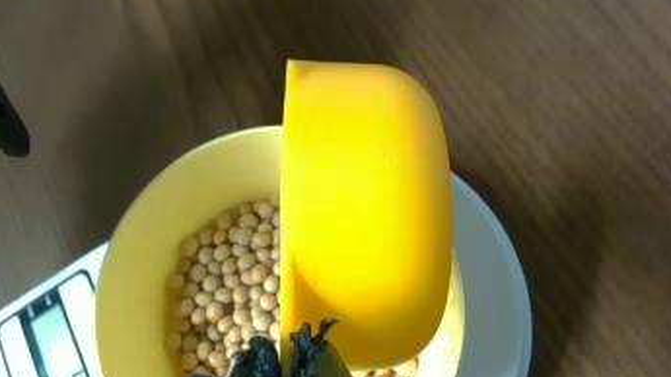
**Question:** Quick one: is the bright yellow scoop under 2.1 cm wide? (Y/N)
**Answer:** N.

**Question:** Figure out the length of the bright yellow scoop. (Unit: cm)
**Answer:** In real life, the bright yellow scoop is about 6.0 cm long.

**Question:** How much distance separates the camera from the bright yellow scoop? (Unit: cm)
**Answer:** The bright yellow scoop is at a depth of 11.5 cm.

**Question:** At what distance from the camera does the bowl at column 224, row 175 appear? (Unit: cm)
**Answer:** From the viewpoint of this photo, the bowl at column 224, row 175 is 22.8 cm away.

